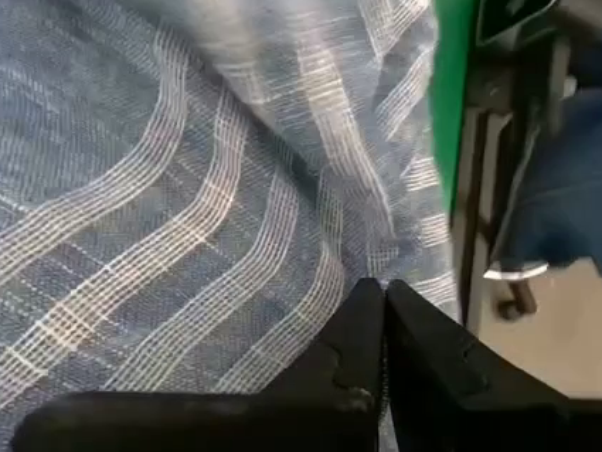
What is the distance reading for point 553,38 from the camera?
0.171 m

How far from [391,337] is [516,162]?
139 mm

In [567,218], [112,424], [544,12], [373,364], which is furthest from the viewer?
[567,218]

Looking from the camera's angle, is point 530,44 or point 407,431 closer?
point 407,431

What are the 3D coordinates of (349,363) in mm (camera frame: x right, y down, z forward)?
(7, 19, 65)

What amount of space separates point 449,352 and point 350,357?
0.049 ft

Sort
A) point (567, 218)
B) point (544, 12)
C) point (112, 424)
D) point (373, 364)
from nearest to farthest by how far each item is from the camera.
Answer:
point (112, 424), point (373, 364), point (544, 12), point (567, 218)

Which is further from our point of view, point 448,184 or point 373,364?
point 448,184

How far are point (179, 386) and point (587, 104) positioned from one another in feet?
1.599

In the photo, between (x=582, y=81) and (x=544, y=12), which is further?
(x=582, y=81)

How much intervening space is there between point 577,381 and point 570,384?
0.024 m

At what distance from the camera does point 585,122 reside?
1.402 ft

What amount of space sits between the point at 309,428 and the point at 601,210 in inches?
18.05

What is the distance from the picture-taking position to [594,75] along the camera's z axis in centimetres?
51.1

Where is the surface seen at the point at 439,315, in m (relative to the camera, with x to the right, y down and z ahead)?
(0.025, 0.016, 0.082)

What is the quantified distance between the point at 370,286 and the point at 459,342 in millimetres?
29

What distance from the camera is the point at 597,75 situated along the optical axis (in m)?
0.509

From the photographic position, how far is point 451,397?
0.056m

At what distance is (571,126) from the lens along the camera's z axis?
1.410ft

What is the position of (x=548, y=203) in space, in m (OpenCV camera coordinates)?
(0.233, -0.021, 0.417)

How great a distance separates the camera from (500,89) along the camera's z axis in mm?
203

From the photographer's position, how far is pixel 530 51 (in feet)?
0.602

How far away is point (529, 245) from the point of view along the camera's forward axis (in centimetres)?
47.5
